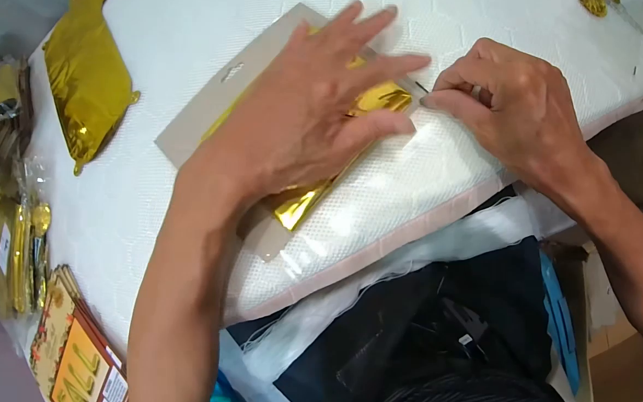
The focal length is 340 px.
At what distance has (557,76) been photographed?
0.599ft

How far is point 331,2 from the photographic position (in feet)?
0.968

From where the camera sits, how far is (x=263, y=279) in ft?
0.888

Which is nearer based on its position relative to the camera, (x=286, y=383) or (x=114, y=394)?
(x=114, y=394)

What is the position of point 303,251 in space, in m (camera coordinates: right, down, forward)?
(-0.014, 0.040, 0.268)

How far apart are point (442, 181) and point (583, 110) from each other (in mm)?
166

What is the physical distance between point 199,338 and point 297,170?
0.138m

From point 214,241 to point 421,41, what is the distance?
0.240 meters

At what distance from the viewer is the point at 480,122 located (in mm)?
220

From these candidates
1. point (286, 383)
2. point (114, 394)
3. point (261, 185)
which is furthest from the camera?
point (286, 383)

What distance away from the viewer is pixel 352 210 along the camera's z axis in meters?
0.265

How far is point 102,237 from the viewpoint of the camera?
30.8 cm

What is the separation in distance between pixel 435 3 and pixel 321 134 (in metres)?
0.199

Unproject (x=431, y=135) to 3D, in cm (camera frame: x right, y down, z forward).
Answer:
(8.7, -5.5, 26.1)

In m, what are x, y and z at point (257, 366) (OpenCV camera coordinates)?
(-0.104, 0.243, 0.459)

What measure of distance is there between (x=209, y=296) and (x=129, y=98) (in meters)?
0.246

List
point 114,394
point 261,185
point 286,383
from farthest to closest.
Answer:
point 286,383 > point 114,394 > point 261,185

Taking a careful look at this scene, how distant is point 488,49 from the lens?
21.6 centimetres

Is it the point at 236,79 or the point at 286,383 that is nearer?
the point at 236,79

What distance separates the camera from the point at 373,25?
0.781 ft

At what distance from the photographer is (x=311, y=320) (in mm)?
452

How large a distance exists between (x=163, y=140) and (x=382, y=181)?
0.667 feet
